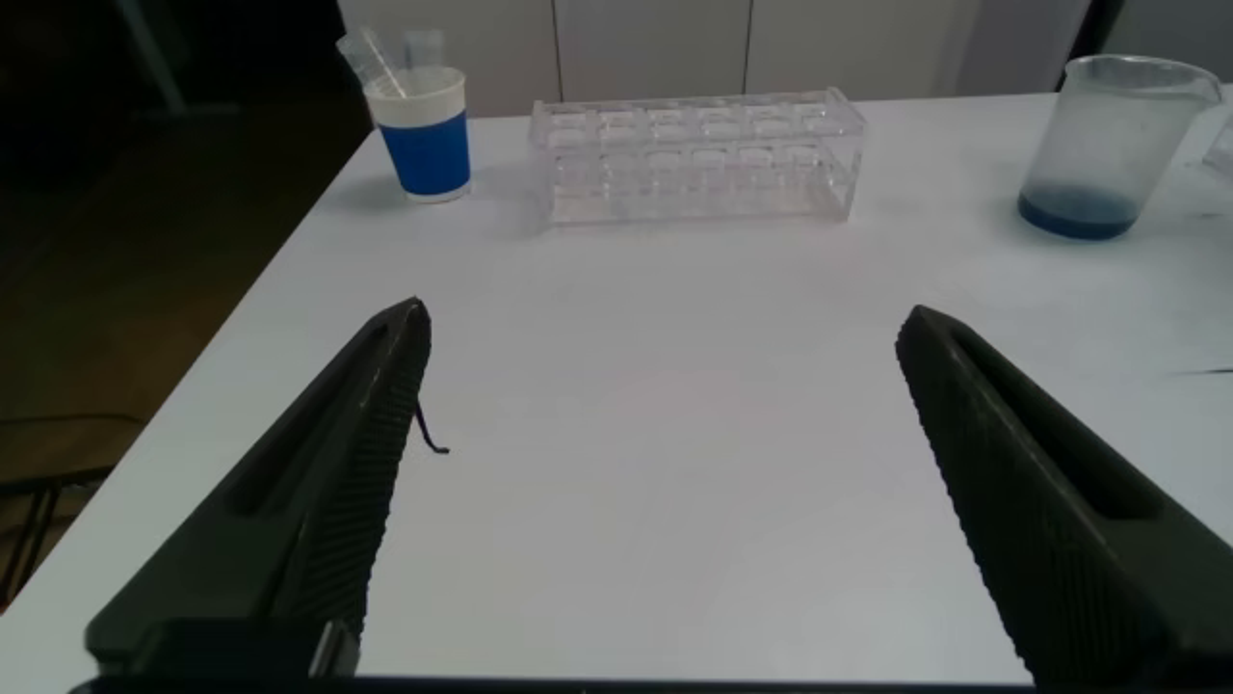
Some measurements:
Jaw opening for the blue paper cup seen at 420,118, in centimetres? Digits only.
6.3
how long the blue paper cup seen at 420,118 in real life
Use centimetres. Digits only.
10.4
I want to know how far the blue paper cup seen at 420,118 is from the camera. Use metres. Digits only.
0.471
